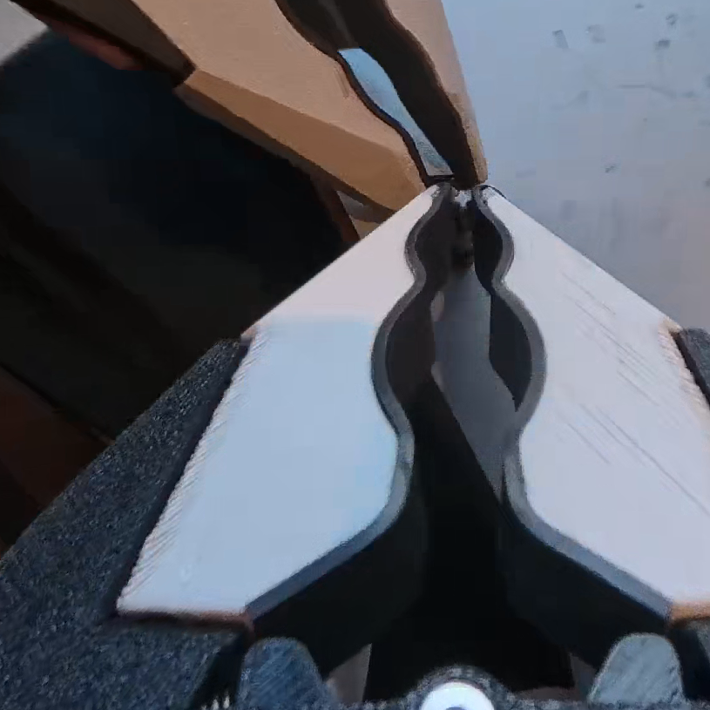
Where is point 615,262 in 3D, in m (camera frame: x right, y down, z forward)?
(0.063, -0.023, 0.158)

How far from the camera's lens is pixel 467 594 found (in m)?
0.145

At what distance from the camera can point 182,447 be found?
0.279 ft

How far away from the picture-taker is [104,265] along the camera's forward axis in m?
0.262

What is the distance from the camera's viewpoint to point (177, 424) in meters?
0.088

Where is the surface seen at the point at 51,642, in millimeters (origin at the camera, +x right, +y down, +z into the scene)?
(-25, 24, 69)

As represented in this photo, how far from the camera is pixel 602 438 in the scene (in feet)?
0.259

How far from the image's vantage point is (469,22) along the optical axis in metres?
0.185

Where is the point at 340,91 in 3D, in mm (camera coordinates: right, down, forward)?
(-2, -53, 136)

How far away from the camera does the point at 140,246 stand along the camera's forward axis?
0.859 ft

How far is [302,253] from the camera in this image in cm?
24.8

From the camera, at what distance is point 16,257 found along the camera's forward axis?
10.73 inches
